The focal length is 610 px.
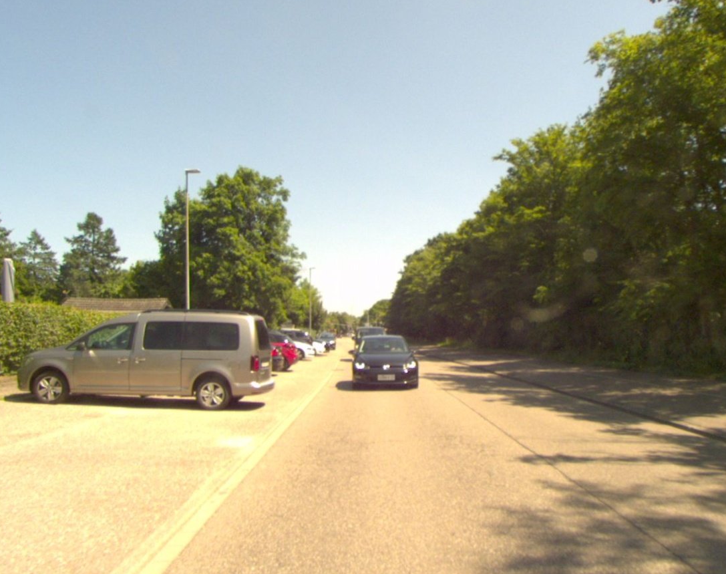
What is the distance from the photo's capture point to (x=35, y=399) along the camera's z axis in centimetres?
1115

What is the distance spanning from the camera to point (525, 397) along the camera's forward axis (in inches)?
588

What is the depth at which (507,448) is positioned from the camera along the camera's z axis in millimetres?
8122

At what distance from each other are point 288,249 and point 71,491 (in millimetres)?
44603

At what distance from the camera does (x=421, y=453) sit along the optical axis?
7.92m

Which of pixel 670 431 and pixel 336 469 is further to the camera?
pixel 670 431

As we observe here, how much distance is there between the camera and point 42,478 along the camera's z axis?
257 inches

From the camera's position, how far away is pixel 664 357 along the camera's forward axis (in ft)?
62.2

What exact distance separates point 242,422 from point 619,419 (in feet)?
23.4

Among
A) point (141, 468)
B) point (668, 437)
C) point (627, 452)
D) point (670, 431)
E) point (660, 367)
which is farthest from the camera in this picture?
point (660, 367)

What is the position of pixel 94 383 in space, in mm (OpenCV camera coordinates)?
(-4909, 1806, 11214)

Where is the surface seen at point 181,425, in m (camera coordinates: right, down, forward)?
(-3.05, 2.36, 10.20)

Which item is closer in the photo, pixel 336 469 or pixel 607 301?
pixel 336 469

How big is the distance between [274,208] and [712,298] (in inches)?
1487

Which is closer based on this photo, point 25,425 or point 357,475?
point 357,475

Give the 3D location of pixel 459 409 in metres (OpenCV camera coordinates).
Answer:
(1.98, 2.51, 12.16)

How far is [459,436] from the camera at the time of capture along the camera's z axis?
29.7ft

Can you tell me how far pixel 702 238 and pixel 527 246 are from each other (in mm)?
17328

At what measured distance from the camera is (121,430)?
31.2 feet

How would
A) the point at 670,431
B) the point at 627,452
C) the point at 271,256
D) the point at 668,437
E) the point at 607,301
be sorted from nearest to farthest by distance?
the point at 627,452 → the point at 668,437 → the point at 670,431 → the point at 607,301 → the point at 271,256

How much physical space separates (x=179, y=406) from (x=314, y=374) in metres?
10.8

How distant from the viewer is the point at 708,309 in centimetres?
1938

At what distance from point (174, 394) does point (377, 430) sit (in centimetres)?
398
